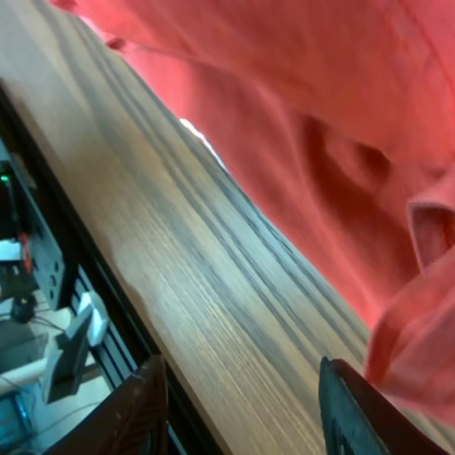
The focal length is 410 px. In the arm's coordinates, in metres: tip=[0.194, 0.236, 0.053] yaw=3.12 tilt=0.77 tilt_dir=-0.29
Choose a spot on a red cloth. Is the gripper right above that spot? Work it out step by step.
Red cloth: pixel (431, 130)
Where the gripper would land: (367, 304)
Offset right in the picture ~ 0.021 m
Offset up in the picture ~ 0.055 m
Picture right, in the arm's axes = (cos(yaw), sin(yaw)) = (cos(3.12), sin(3.12)) = (-1.000, 0.022)
Picture up, in the arm's axes = (-sin(yaw), cos(yaw)) = (-0.022, -1.000)
Move = offset right * picture right + offset up * picture up = 0.021 * (-1.000, 0.022) + 0.055 * (-0.022, -1.000) = (-0.022, -0.055) m
Goal = tip + move = (0.194, 0.236) + (-0.022, -0.055) = (0.172, 0.181) m
Distance to move = sqrt((-0.022)**2 + (-0.055)**2) = 0.059 m
Lined up (within 0.02 m)? 0.059 >= 0.02, so no
